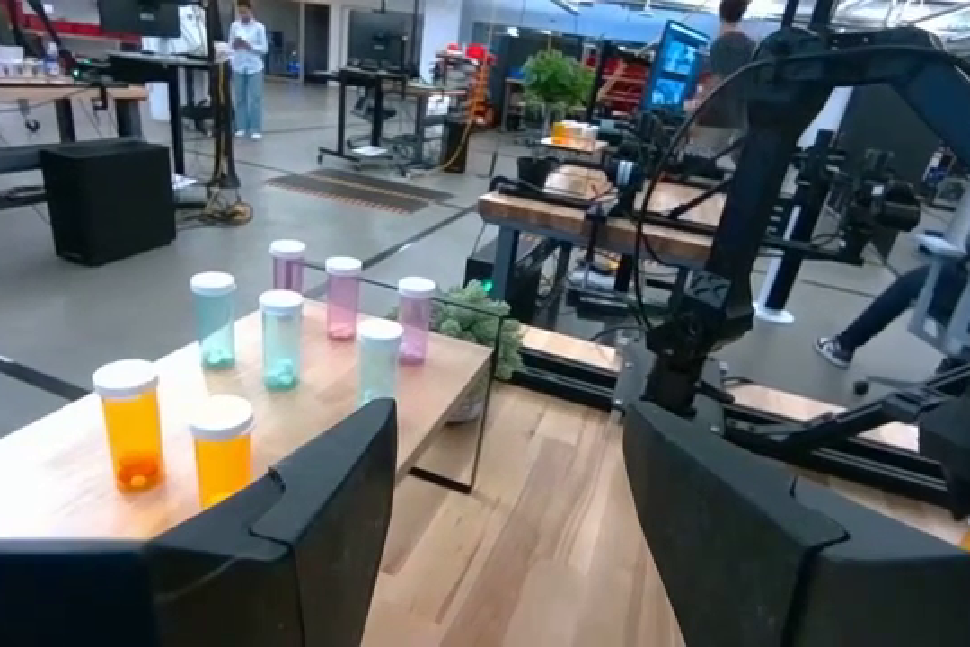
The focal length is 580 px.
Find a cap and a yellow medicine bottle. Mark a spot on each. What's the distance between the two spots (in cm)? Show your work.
Cap: at (211, 284), depth ≈ 37.9 cm
Yellow medicine bottle: at (124, 378), depth ≈ 26.6 cm
Difference in the image plane ≈ 5.2 cm
Depth difference = 37.9 − 26.6 = 11.3 cm
Distance = √(difference in the image plane² + depth difference²) = √(5.2² + 11.3²) = 12.4 cm
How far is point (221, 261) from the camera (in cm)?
323.7
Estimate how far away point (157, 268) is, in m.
3.021
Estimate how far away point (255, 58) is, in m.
4.893
